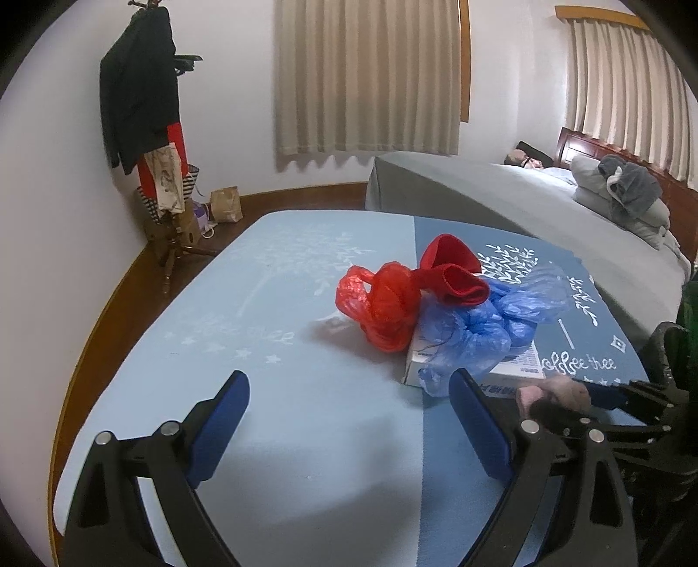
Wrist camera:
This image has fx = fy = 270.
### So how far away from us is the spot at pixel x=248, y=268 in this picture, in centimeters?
31.7 centimeters

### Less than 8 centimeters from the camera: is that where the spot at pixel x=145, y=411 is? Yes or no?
No

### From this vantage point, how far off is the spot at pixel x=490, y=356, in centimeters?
14.2 centimeters

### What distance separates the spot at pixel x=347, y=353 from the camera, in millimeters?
212 millimeters

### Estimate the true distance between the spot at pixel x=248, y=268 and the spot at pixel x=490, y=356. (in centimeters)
28.3 centimeters

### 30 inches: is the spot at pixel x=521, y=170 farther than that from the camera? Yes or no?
Yes

